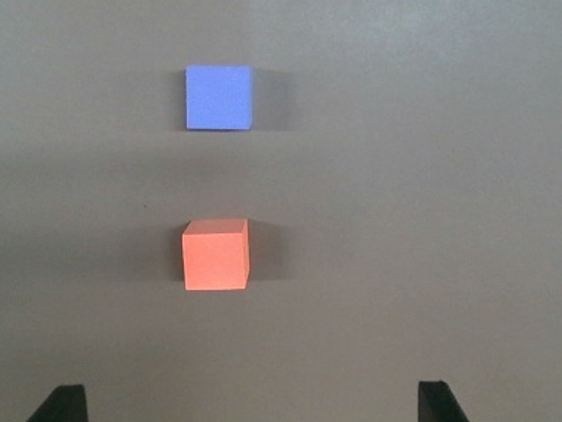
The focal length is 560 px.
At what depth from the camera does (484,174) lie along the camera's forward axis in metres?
0.60

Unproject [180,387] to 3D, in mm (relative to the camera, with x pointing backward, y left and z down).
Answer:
(-679, 120, 210)

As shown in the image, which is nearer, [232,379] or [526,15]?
[526,15]

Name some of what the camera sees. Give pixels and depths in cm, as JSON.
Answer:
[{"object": "purple block", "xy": [219, 97], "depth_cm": 53.2}, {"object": "orange block", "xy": [216, 255], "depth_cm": 57.3}]

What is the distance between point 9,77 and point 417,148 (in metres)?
0.44

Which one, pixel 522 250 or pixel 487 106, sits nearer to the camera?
pixel 487 106

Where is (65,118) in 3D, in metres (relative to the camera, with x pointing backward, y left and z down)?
(-0.601, 0.231, -0.100)

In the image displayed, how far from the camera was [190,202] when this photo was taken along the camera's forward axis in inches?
24.46

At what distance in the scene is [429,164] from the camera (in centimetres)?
60.4

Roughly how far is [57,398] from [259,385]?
553 mm

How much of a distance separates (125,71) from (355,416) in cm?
47.8

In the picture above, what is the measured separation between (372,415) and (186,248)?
0.31m

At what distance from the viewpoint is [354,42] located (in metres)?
0.57

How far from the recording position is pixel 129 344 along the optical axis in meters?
0.67

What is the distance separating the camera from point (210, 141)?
0.60 metres

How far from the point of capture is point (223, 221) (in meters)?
0.62

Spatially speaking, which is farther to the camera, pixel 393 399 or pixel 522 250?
pixel 393 399

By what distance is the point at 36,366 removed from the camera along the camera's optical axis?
676mm
